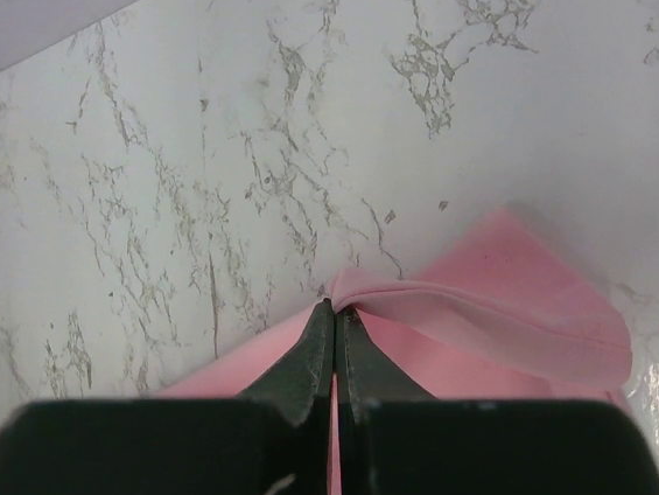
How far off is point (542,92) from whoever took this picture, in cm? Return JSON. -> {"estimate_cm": 19.1}
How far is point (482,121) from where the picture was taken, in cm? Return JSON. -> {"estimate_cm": 20.4}
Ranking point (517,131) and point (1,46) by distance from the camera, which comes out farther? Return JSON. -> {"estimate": "point (1,46)"}
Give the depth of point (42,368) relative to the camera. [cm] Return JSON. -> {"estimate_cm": 38.6}
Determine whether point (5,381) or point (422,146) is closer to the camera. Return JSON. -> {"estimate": "point (422,146)"}
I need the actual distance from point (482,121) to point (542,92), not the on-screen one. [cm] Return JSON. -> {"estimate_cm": 2.7}
